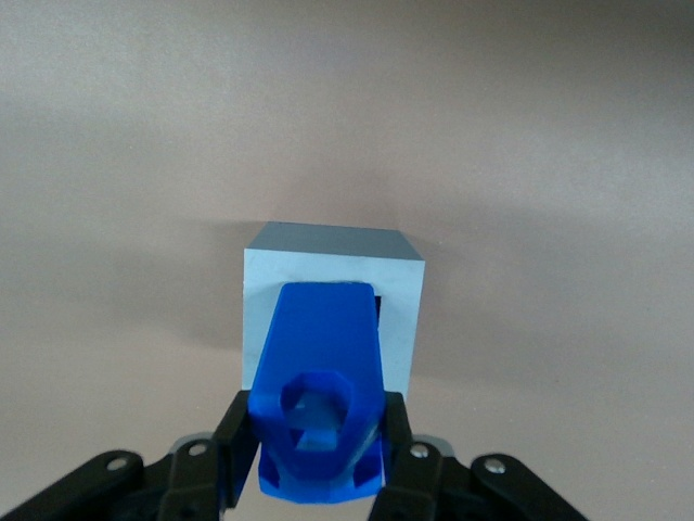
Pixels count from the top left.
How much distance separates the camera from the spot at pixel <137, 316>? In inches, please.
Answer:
11.5 in
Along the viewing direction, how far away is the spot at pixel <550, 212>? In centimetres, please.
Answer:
28.9 cm
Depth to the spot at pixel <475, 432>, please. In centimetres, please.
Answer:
33.2 cm
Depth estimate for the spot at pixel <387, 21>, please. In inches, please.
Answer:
10.0 in
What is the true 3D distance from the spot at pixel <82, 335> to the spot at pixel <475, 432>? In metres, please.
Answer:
0.303 m
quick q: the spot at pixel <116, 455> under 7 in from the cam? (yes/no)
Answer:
Yes
